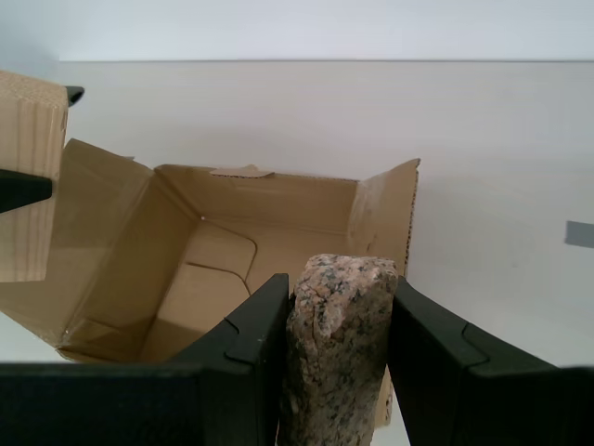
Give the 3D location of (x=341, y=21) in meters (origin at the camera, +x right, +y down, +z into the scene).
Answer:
(0.055, -0.296, 0.524)

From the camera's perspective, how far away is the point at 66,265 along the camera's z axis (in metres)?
0.317

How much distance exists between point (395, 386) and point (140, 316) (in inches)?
14.38

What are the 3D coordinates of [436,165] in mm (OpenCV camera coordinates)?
(158, -69, 426)

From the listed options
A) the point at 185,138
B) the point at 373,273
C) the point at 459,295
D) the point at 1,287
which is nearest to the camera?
the point at 373,273

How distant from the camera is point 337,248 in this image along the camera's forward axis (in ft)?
1.282

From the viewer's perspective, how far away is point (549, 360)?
0.985 feet

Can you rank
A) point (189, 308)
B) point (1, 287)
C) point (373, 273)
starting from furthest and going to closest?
point (189, 308)
point (1, 287)
point (373, 273)

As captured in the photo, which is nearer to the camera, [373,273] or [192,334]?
[373,273]

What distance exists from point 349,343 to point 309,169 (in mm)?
409

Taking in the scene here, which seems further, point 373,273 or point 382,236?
point 382,236

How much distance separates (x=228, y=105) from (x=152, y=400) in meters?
0.601

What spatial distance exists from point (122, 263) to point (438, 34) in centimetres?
49.2

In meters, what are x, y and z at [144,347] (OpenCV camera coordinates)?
(-0.175, 0.135, 0.393)

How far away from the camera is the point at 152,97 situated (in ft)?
2.164

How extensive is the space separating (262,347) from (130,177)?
0.352 meters

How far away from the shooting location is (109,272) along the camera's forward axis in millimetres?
344

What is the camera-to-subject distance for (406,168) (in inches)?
9.21

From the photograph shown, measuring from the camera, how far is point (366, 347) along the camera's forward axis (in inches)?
3.17

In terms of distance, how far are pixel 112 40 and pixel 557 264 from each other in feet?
2.747

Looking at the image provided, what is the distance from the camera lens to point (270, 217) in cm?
42.0

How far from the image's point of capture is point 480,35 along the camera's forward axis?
47.6 cm

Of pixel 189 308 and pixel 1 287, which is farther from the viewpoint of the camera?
pixel 189 308
